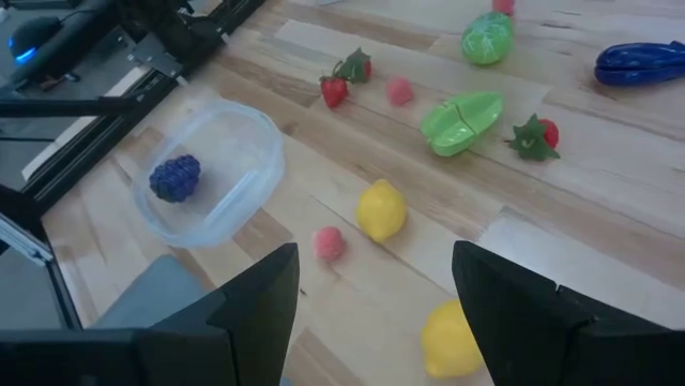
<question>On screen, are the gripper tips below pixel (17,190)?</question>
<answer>yes</answer>
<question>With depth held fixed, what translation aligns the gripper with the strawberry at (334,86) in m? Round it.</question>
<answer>0.02 left, then 0.03 up</answer>
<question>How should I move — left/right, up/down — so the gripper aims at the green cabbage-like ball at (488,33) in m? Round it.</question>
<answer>0.13 right, then 0.08 up</answer>
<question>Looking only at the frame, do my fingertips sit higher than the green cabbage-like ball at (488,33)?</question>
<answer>no</answer>
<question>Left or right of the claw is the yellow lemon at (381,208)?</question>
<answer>right</answer>
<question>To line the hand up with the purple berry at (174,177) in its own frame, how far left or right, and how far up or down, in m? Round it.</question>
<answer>0.21 left, then 0.07 down</answer>
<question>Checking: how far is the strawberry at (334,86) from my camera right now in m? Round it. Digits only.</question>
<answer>0.41</answer>
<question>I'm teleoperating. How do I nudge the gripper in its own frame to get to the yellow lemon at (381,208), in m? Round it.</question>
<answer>0.02 right, then 0.06 down, then 0.17 forward</answer>
